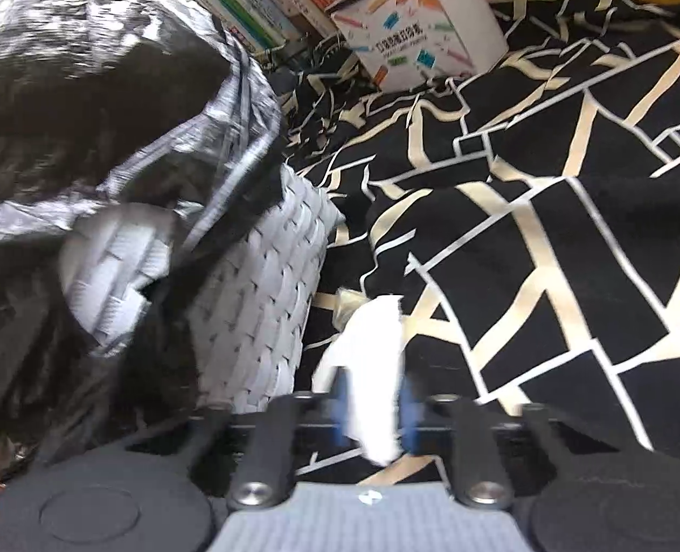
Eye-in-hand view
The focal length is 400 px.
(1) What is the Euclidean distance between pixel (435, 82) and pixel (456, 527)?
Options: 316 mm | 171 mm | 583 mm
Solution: 316 mm
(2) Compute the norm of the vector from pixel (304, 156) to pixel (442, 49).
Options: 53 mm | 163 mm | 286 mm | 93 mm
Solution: 163 mm
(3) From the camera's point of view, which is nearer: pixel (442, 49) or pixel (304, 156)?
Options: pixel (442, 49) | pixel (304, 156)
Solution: pixel (442, 49)
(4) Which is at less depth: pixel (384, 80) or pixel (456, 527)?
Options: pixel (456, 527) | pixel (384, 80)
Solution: pixel (456, 527)
